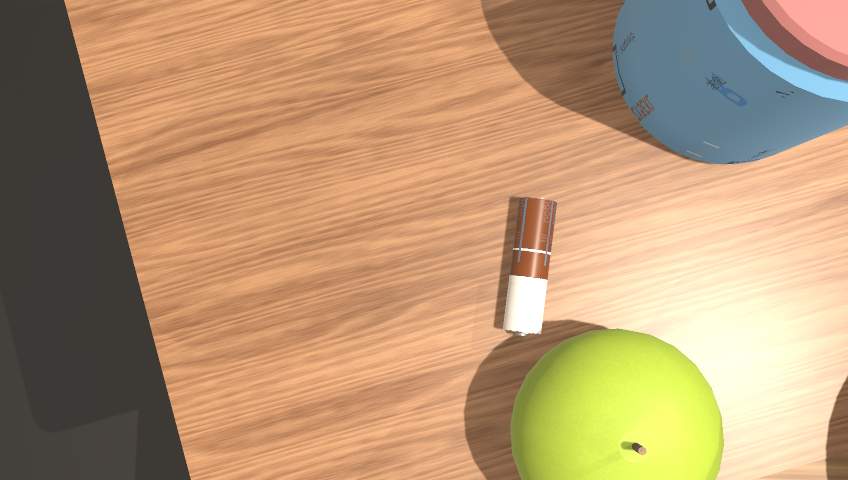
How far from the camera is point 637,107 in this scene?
1.299 ft

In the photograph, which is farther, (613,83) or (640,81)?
(613,83)

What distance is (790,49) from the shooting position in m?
0.27

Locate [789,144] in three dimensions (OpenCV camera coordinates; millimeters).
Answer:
(122, -32, 359)

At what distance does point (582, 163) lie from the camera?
0.41 metres

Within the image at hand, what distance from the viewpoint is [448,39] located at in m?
0.41

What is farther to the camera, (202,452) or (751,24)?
(202,452)

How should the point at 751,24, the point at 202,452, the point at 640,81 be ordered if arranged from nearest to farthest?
the point at 751,24, the point at 640,81, the point at 202,452

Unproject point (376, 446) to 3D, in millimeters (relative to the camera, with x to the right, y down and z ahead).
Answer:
(-18, 78, 404)

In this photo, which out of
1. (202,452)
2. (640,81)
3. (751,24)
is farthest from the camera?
(202,452)

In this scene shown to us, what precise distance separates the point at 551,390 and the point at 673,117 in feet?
0.34

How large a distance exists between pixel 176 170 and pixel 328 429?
0.374ft

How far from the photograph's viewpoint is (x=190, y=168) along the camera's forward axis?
409mm

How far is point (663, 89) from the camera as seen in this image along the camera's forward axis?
35.8 centimetres

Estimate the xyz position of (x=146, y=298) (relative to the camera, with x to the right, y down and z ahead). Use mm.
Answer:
(-105, 22, 406)

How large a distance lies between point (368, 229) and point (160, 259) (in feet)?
0.26

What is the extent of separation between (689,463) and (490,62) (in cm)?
16.7

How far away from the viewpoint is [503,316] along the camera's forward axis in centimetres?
40.8

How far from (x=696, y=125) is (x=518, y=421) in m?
0.12

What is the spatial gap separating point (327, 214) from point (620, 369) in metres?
0.13

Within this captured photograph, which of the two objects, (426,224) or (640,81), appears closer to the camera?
(640,81)

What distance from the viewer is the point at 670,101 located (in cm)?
36.0

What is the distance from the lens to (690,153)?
399 mm
